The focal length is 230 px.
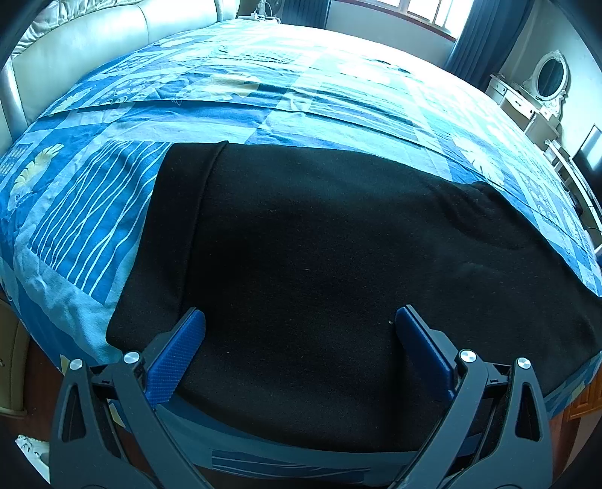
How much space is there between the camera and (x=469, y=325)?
4.51 inches

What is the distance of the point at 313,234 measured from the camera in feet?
0.407

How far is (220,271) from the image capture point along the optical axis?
0.114 metres

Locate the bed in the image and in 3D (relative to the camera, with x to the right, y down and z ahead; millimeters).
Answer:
[263, 105], at (-46, -170, 248)

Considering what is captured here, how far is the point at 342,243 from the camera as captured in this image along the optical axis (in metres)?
0.124

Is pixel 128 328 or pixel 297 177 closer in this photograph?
pixel 128 328

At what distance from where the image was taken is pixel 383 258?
125 mm

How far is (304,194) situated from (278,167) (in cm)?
3.0

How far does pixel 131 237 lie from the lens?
134 millimetres

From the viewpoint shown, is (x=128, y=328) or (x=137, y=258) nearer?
(x=128, y=328)

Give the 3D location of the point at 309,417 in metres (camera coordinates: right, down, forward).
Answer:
(0.004, 0.079, 0.083)

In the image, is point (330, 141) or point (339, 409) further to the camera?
point (330, 141)

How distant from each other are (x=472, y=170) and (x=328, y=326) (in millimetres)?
300

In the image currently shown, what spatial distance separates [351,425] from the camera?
0.082 meters

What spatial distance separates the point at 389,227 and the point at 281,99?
0.233 metres

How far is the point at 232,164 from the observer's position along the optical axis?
0.138 m

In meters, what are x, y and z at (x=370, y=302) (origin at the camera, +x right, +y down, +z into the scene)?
(0.036, 0.030, 0.113)

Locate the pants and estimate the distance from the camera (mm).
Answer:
(319,271), 116 mm

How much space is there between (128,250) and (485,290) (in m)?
0.258
